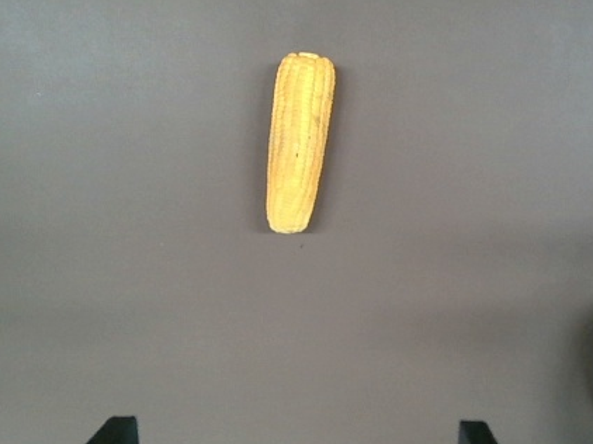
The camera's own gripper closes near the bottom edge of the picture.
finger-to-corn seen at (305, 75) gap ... 13.6 in
